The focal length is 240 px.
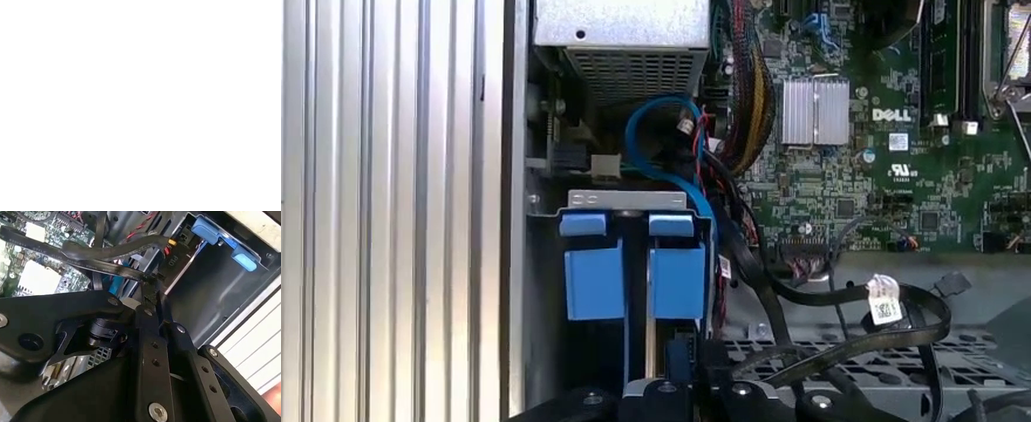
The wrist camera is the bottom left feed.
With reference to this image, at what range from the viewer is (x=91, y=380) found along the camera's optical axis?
74 mm

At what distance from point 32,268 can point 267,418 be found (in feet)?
0.96

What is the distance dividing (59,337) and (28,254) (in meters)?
0.24

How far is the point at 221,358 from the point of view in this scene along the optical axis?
11.3cm

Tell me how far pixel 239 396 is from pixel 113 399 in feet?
0.18

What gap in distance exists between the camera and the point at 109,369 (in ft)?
0.27

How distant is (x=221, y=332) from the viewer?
0.17 metres

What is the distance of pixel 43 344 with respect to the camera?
0.07 metres

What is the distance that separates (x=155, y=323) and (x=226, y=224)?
78 mm

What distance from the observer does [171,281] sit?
0.16 metres

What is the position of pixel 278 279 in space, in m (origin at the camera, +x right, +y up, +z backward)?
(0.085, 0.023, -0.143)

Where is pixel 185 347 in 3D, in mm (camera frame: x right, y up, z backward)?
(20, -14, -107)

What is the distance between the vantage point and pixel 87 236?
27.6 centimetres

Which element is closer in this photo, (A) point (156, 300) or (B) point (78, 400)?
(B) point (78, 400)

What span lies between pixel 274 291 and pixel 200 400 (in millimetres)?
106

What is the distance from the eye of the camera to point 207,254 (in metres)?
0.24

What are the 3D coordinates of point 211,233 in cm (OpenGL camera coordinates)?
(4.2, 4.9, -13.7)

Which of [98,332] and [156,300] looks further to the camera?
[156,300]

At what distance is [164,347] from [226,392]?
0.119ft

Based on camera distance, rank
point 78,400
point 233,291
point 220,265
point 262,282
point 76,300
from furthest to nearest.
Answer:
point 220,265 > point 233,291 > point 262,282 > point 76,300 > point 78,400

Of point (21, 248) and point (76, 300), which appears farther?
point (21, 248)

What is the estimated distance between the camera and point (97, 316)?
9.9 cm

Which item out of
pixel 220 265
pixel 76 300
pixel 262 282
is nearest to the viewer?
pixel 76 300
